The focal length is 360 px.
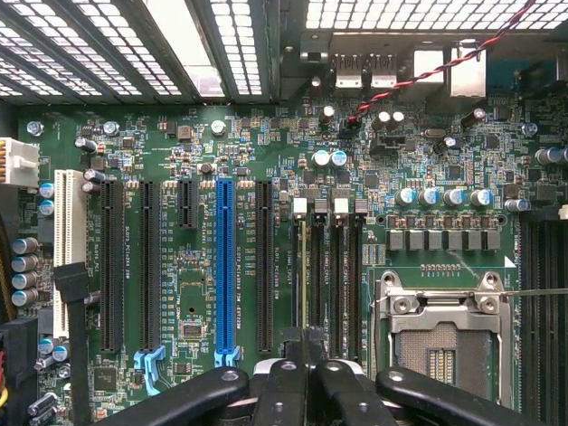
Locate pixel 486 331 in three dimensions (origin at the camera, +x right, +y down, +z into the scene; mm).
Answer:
(110, 64, 191)

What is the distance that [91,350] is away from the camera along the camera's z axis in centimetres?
19.2

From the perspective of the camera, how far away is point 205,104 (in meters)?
0.197

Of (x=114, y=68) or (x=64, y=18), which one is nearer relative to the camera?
(x=64, y=18)

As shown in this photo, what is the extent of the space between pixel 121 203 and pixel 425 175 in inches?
6.56

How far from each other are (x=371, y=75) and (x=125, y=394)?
215mm

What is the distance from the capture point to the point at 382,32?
0.162 meters

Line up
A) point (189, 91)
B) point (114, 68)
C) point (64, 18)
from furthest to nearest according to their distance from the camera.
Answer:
point (189, 91) → point (114, 68) → point (64, 18)

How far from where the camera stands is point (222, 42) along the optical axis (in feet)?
0.425

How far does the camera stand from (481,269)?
19.5cm

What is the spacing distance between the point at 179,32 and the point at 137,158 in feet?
0.297

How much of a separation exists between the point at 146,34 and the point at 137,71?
3.3 centimetres

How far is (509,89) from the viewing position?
198mm

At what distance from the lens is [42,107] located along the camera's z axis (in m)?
0.195

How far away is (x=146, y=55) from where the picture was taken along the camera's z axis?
14.0 cm

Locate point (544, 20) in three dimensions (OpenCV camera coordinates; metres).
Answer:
(0.113, -0.084, 0.156)

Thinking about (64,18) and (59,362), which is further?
(59,362)

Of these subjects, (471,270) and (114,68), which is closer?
(114,68)

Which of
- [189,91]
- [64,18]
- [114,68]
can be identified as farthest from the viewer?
[189,91]

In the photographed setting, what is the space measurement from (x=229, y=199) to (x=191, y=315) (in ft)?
0.220

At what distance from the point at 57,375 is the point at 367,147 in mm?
211

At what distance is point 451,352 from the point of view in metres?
0.191

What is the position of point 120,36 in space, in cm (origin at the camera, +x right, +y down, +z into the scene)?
(-5.8, -6.2, 12.5)
